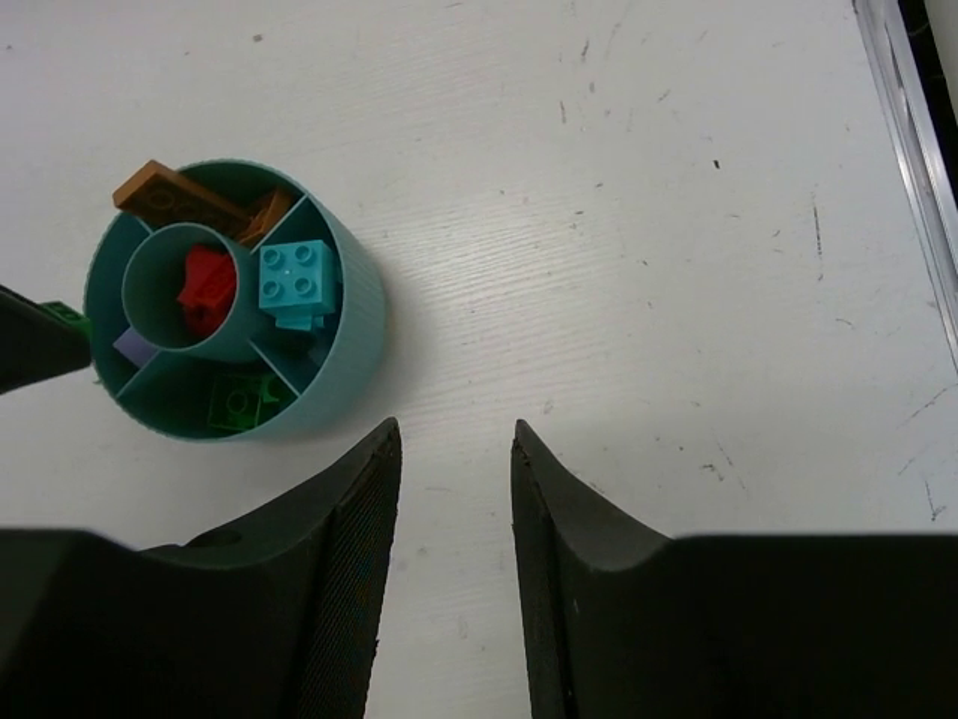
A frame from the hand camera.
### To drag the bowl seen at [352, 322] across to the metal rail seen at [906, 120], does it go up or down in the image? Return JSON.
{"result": "up"}

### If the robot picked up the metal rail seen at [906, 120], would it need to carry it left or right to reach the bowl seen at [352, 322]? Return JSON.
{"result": "left"}

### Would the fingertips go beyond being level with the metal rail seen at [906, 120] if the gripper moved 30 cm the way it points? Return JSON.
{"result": true}

